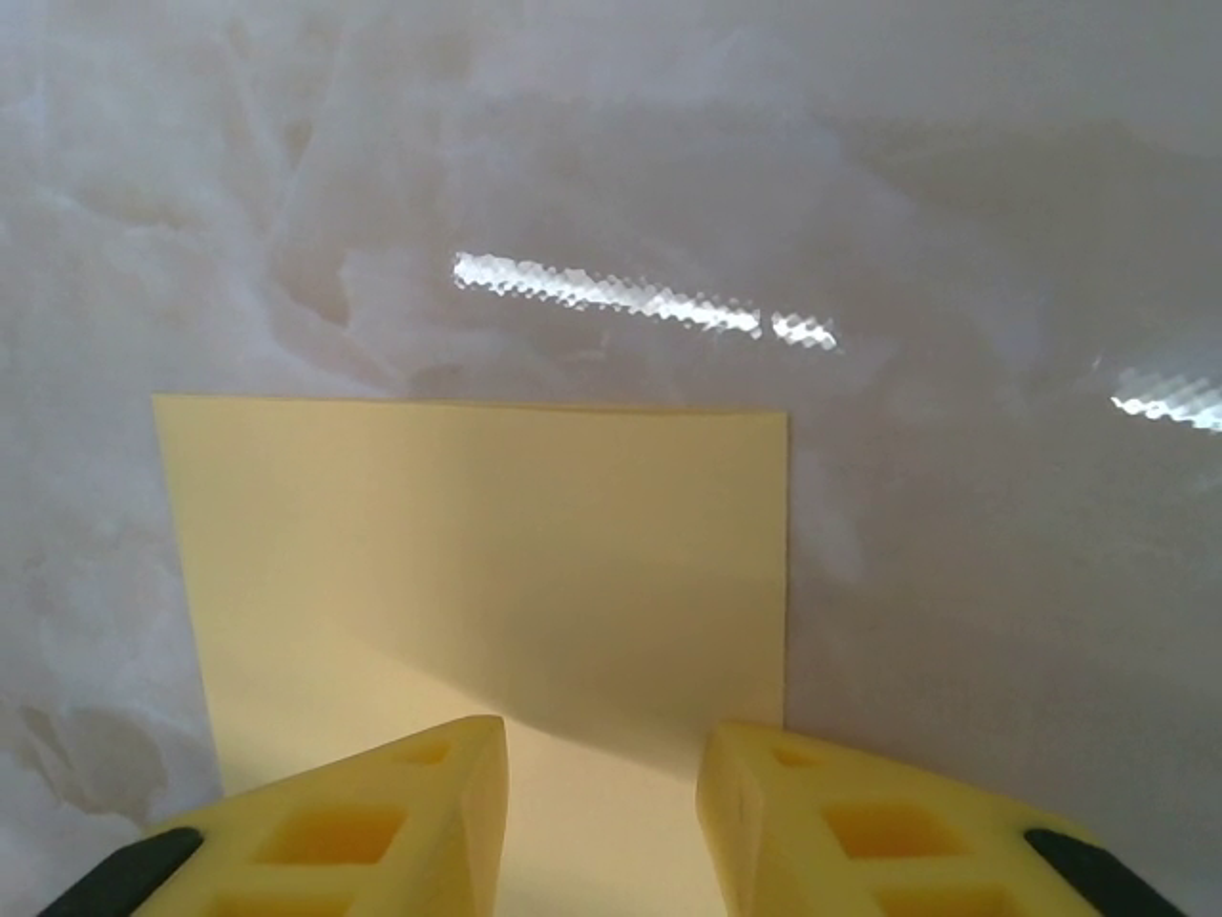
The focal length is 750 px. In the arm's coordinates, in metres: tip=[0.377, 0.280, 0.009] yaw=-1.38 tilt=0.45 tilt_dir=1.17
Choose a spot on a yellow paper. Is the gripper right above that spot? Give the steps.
Yellow paper: pixel (401, 568)
Going straight down, the gripper lands at: (626, 736)
Error right in the image ≈ -0.033 m
Error up in the image ≈ 0.019 m
Image right, in the arm's axes = (cos(yaw), sin(yaw)) = (cos(-1.38), sin(-1.38)) = (0.190, -0.982)
Image up, in the arm's axes = (-sin(yaw), cos(yaw)) = (0.982, 0.190)
Move = error right * image right + error up * image up = -0.033 * (0.190, -0.982) + 0.019 * (0.982, 0.190) = (0.012, 0.036) m
Goal = tip + move = (0.377, 0.280) + (0.012, 0.036) = (0.389, 0.316) m
Distance to move = sqrt(0.012^2 + 0.036^2) = 0.038 m
Lined up (within 0.02 m)? 0.038 >= 0.02, so no
